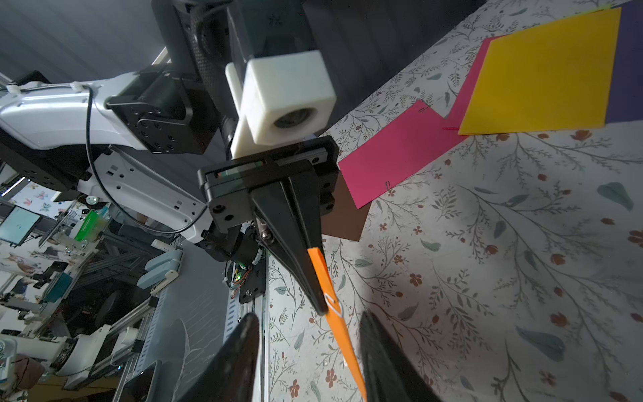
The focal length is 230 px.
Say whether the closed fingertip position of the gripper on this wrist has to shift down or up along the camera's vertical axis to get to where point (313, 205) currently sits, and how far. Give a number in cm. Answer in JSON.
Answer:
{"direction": "up", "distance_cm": 4.6}

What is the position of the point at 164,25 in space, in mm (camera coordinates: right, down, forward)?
(-107, -117, 164)

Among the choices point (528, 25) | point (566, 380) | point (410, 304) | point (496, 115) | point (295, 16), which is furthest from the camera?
point (528, 25)

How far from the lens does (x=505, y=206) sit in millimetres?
280

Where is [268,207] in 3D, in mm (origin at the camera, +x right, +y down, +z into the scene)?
(-27, 6, 141)

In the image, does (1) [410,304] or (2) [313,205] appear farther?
(1) [410,304]

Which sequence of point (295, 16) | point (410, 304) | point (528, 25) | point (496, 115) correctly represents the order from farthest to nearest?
point (528, 25) → point (496, 115) → point (410, 304) → point (295, 16)

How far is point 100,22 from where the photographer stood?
0.48 metres

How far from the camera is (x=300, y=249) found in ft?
0.44

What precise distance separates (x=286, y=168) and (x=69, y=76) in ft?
2.35

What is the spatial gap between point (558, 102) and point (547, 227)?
0.18 metres

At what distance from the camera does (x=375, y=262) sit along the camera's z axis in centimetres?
34.9

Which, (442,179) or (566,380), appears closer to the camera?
(566,380)

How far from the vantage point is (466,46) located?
46.8 cm

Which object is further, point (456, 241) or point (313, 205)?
point (456, 241)

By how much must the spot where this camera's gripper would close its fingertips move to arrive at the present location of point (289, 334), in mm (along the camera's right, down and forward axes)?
(-37, 164, 282)

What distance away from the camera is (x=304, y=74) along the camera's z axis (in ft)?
0.29

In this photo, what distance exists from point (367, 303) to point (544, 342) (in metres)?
0.18

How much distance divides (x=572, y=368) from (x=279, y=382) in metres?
0.34

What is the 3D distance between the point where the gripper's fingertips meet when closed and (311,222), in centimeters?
5.7

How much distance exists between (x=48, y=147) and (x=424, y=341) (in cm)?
51.7

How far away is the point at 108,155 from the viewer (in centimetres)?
34.7

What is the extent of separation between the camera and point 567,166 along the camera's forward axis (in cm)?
26.2

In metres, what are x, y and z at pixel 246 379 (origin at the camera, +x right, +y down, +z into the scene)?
(-0.023, 0.060, 0.080)

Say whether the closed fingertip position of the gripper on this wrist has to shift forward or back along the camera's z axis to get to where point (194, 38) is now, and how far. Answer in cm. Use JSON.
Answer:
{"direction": "forward", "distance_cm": 5.6}

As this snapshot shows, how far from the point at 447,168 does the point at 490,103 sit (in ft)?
0.41

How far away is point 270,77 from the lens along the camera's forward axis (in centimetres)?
8.4
